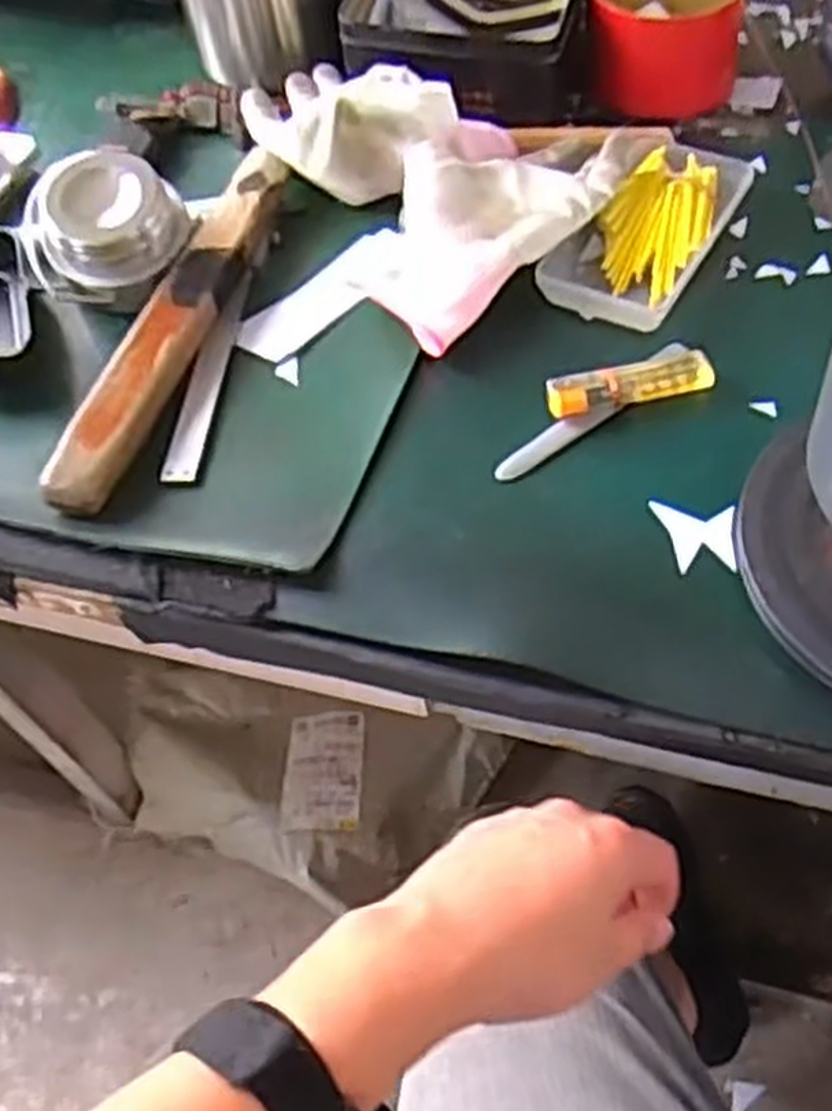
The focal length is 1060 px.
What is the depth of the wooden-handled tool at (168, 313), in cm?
56.3
